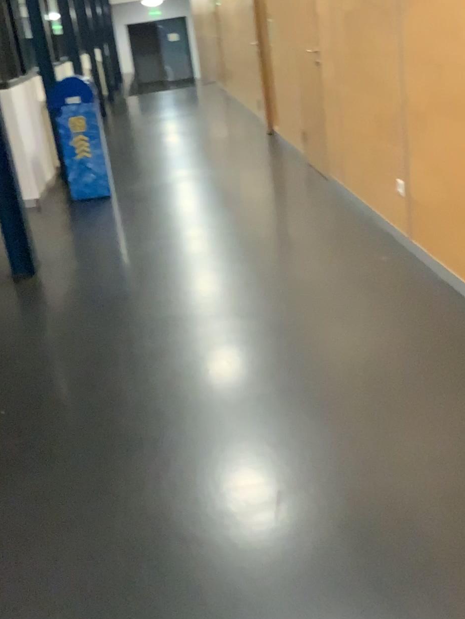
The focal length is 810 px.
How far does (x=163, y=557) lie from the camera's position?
2277mm

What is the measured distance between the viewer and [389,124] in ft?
15.1

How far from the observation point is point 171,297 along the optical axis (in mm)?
4375

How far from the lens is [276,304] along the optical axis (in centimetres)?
409

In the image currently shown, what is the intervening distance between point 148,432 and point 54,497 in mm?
463

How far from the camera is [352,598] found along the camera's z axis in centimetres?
202

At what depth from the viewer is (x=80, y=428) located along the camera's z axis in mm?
3067

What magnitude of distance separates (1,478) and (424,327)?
190 centimetres

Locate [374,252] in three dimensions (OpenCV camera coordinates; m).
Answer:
(0.83, -0.33, 4.69)

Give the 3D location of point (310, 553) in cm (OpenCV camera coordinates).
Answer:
(21, 67, 221)

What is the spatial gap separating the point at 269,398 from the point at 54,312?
5.60 feet

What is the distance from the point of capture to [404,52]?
4.17 metres

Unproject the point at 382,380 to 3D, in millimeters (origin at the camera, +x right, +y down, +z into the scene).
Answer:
(584, 276, 3156)

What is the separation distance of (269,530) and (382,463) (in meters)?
0.48

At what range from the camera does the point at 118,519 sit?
2481 millimetres

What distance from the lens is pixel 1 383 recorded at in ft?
11.7
